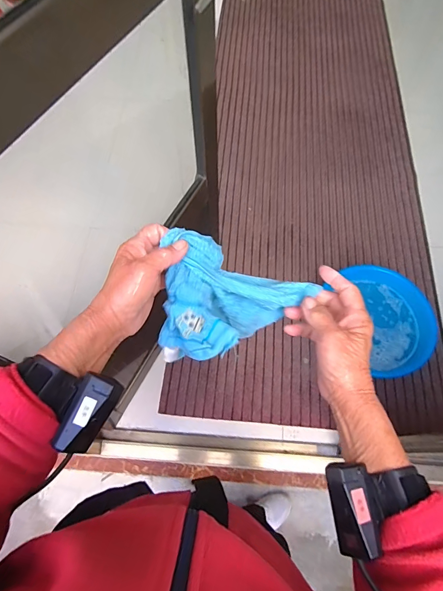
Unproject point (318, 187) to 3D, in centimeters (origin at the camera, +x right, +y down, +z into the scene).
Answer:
(44.9, -50.2, 161.9)

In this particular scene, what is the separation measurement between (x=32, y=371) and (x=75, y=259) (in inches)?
18.47

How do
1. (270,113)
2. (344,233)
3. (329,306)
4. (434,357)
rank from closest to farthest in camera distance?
(329,306) → (434,357) → (344,233) → (270,113)

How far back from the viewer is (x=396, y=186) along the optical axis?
1.61m

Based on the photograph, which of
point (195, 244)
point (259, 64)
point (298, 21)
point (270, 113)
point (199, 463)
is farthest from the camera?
point (298, 21)

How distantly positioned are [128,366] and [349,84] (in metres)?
1.90

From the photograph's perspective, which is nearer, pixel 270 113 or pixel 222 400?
pixel 222 400

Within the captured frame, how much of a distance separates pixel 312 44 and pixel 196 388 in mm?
2240

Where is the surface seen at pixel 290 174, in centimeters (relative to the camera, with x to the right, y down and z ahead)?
(33.0, -57.5, 166.7)

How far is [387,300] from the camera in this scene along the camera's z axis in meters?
1.28

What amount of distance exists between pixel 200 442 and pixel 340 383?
3.042 ft

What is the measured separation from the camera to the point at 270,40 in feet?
7.20

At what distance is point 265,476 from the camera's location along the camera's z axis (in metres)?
1.13

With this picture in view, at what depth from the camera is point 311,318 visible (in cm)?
37.8

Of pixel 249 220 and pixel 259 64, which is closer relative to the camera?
pixel 249 220

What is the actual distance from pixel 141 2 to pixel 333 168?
1318 millimetres

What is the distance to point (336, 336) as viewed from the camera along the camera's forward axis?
34.9 cm

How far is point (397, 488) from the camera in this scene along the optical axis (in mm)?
299

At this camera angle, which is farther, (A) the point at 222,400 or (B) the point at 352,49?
(B) the point at 352,49

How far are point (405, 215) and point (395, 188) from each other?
6.37 inches

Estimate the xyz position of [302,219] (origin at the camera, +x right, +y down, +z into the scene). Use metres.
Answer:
(0.355, -0.336, 1.540)

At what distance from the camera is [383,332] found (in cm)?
121.8

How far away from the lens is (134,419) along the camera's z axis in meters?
1.17
